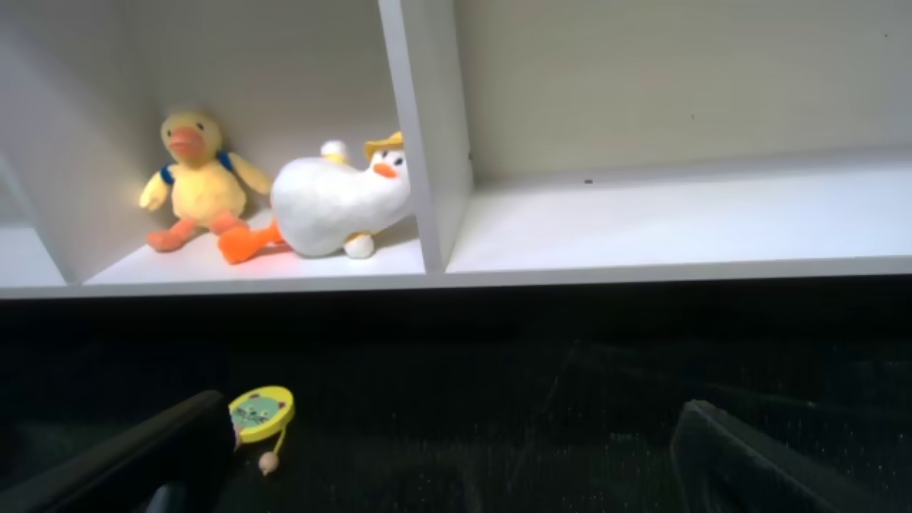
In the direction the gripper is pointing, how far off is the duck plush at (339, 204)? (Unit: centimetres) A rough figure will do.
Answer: ~25cm
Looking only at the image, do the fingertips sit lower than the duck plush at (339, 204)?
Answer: yes
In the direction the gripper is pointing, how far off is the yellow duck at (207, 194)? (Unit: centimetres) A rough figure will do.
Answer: ~32cm
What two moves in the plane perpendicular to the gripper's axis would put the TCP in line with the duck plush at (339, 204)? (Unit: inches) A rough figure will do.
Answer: left 4in, then down 2in
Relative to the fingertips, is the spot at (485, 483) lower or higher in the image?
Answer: lower
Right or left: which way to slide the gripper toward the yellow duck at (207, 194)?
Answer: left
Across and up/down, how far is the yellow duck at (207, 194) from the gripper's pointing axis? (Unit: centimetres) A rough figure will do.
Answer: left 23cm, then down 7cm
